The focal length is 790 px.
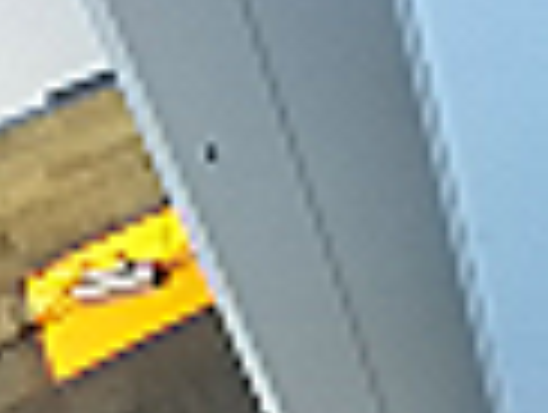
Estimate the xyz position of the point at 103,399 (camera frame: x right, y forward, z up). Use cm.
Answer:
(-37.0, 184.3, -43.4)

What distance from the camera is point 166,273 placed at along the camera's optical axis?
2157mm

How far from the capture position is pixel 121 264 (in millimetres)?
2186

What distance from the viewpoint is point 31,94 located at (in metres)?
2.243

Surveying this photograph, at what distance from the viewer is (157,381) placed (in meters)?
1.821

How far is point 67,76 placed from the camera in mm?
2254

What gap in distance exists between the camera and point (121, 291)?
2.141 m

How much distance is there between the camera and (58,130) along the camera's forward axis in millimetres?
3266

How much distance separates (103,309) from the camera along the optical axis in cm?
213.7

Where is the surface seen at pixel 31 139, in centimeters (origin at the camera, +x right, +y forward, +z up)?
(-90.1, 327.4, 25.2)

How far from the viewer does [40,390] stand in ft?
6.433
